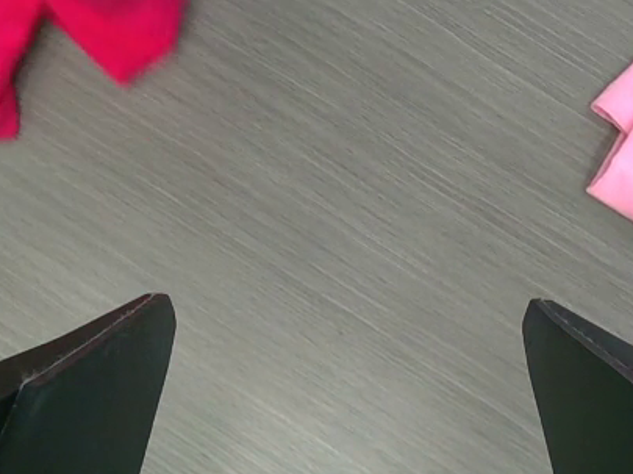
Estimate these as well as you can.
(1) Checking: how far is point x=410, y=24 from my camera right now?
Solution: Looks like 0.455 m.
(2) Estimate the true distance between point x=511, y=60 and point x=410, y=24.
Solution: About 0.081 m apart.
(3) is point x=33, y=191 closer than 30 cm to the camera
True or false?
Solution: False.
